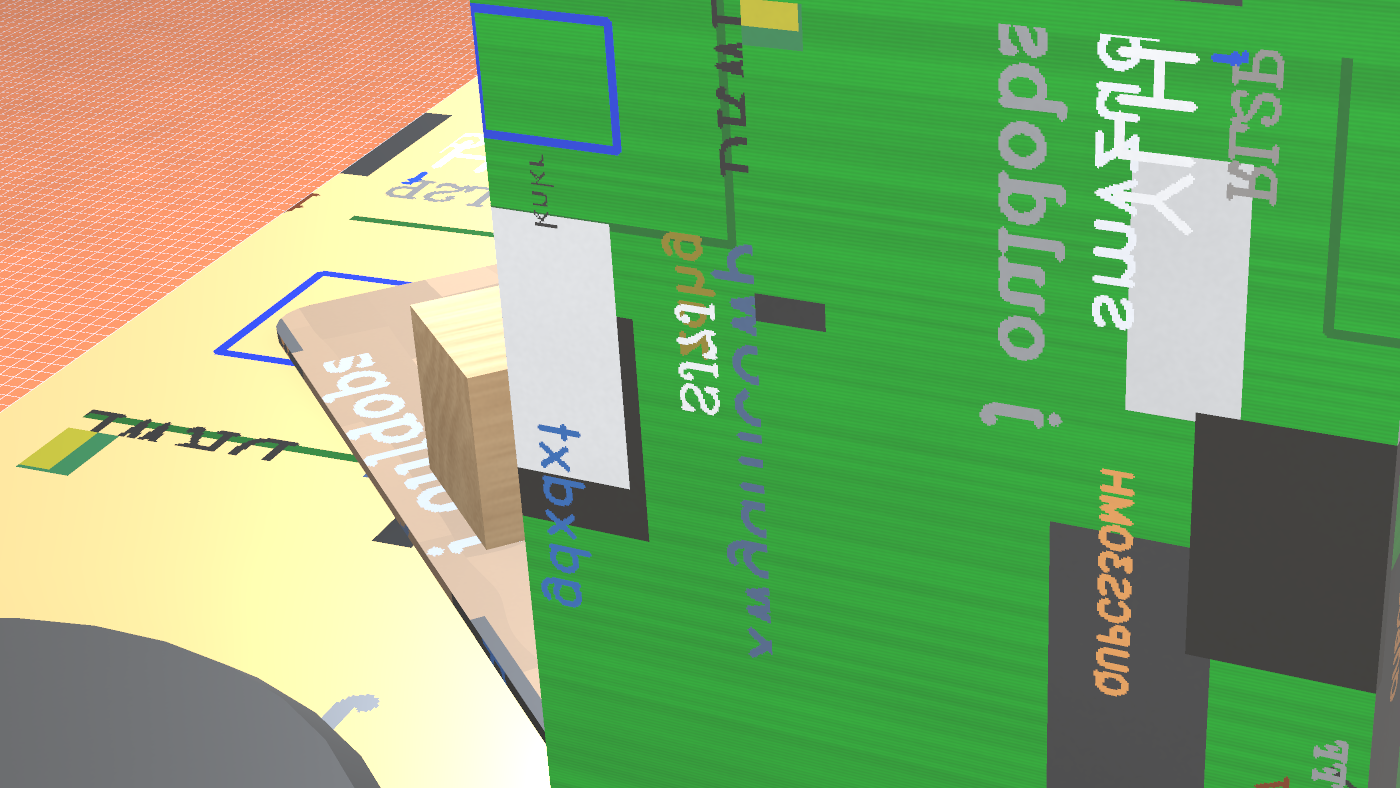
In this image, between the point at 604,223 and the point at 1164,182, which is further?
the point at 604,223

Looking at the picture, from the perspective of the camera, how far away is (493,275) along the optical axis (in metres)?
0.53

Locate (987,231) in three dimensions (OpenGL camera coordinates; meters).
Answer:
(0.028, 0.016, -0.233)

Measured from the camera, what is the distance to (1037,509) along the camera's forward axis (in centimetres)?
24.5

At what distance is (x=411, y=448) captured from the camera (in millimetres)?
460

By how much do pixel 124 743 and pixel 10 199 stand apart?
79.14 inches

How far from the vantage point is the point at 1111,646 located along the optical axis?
0.813 ft

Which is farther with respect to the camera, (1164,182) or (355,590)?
(355,590)

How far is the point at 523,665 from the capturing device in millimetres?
390

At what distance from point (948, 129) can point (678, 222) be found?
3.3cm

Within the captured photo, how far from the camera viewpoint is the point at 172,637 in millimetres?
408

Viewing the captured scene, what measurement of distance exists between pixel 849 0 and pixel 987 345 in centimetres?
3.7

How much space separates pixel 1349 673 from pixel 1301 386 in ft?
0.10

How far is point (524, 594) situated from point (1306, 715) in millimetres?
192

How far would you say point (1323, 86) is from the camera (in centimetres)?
21.2

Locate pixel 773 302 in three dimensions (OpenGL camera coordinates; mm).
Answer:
(8, 10, -248)

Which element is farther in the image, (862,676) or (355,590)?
(355,590)

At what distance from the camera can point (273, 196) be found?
7.324ft

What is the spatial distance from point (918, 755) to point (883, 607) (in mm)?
19

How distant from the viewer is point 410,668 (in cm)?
39.6

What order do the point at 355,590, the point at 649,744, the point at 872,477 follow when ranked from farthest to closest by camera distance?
the point at 355,590, the point at 649,744, the point at 872,477

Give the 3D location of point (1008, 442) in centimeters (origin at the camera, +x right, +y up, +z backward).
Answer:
(3.1, -0.5, -24.3)

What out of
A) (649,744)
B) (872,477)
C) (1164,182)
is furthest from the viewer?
(649,744)
